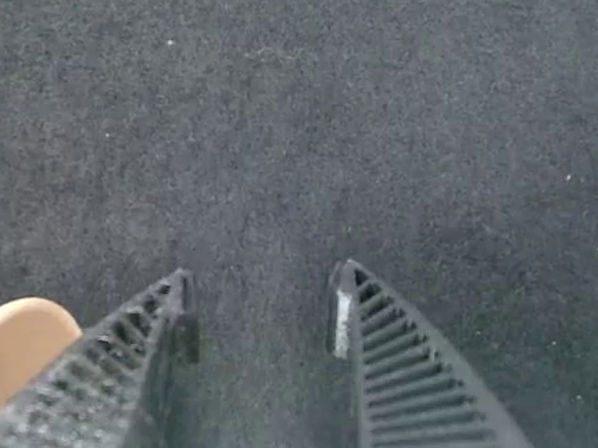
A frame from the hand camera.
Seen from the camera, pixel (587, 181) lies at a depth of 7 inches.
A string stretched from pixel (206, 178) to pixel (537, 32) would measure 4 inches.
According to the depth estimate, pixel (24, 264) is 7 inches from the camera.
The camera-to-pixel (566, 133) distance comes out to 7 inches.
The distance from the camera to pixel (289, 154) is 7 inches.
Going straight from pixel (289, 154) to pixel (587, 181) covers 3 inches.
